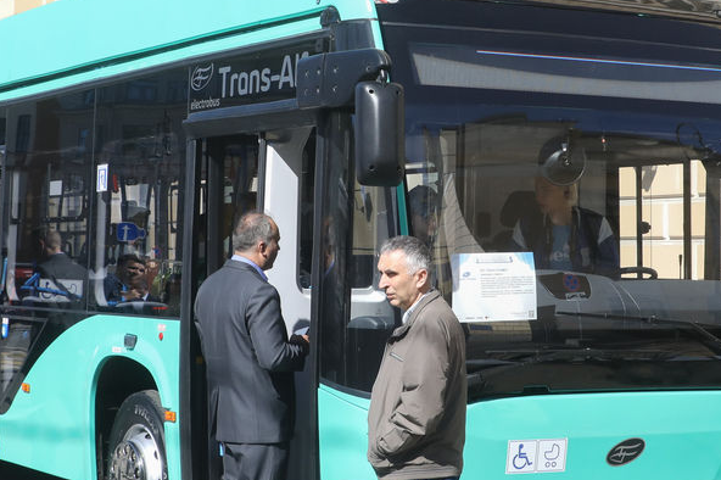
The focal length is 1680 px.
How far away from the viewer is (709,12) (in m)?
7.85

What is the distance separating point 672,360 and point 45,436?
14.2 feet

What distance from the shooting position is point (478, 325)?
6830 mm

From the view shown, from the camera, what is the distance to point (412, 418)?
5967 mm

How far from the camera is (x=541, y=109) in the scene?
7.18 m

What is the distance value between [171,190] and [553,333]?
2.54 m

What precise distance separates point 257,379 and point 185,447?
103 centimetres

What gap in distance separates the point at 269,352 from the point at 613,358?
4.81ft

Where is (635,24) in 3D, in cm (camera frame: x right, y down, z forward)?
(125, -97, 758)

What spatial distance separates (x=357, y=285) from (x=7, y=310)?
4261mm

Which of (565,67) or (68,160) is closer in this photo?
(565,67)

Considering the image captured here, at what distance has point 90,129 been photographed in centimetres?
968

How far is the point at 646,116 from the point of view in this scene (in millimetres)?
7410

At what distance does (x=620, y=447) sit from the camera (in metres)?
7.14

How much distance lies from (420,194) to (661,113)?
131 centimetres

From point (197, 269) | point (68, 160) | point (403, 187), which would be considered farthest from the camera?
point (68, 160)

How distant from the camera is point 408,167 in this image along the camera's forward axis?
684cm

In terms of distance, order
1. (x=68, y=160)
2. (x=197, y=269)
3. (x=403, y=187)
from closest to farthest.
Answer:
(x=403, y=187), (x=197, y=269), (x=68, y=160)

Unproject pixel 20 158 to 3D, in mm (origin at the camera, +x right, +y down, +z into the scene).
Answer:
(-2147, -511, 10606)

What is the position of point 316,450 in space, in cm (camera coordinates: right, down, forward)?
(-19, 91, 725)

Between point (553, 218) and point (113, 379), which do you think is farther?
point (113, 379)

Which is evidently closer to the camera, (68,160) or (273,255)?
(273,255)

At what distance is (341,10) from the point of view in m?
7.20
